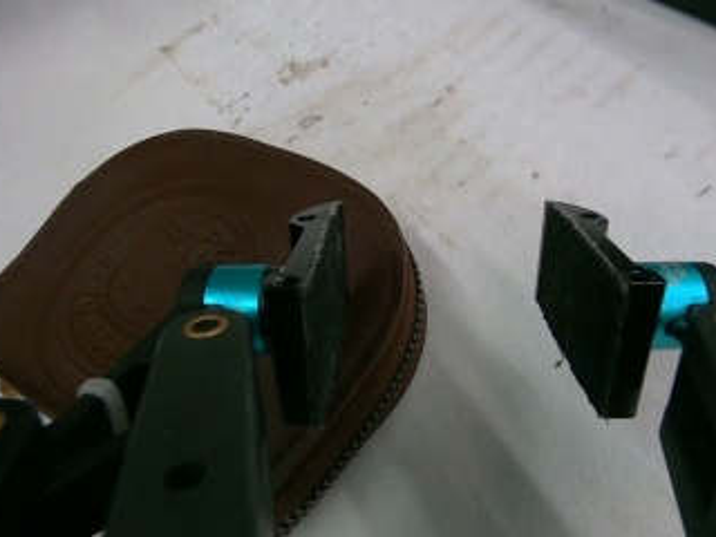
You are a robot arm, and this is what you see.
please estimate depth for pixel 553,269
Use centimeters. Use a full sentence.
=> Pixel 553,269 lies at roughly 9.3 cm from the camera.
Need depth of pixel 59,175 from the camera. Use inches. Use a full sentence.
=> Looking through the camera, pixel 59,175 is about 8.0 in away.
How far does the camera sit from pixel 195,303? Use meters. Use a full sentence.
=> Relative to the camera, pixel 195,303 sits at a depth of 0.082 m.
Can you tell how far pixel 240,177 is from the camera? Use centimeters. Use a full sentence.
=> The camera is separated from pixel 240,177 by 14.1 cm.
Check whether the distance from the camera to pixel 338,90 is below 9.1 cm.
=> no
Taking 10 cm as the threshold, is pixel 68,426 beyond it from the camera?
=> no
